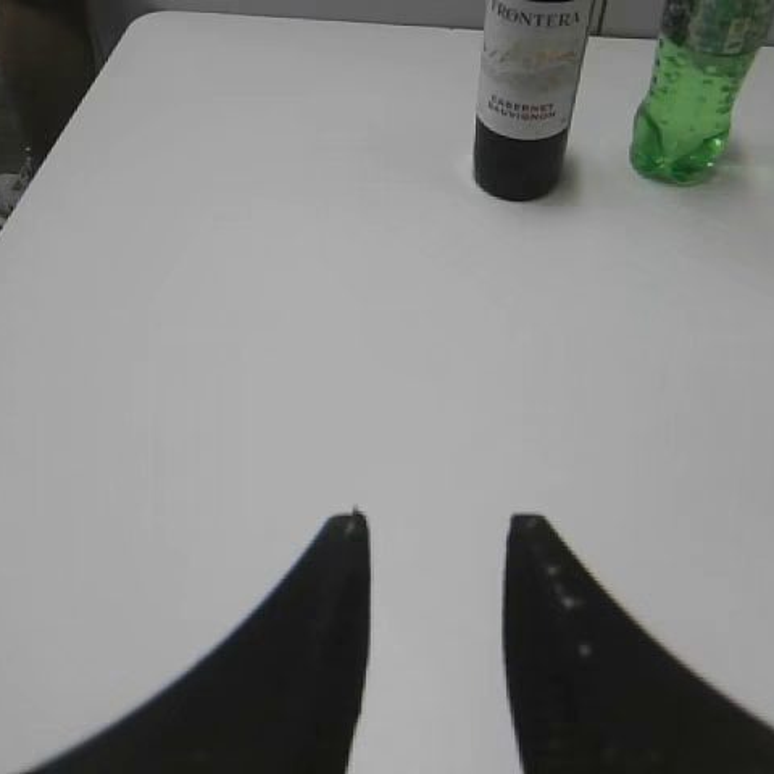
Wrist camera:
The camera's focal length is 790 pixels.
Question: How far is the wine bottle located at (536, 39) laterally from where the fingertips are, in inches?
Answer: Right 2.3 in.

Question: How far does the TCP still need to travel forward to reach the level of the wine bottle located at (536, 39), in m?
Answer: 0.378 m.

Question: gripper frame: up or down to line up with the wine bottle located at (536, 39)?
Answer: Up.

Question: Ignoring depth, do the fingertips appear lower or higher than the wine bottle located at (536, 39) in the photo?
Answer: Lower.

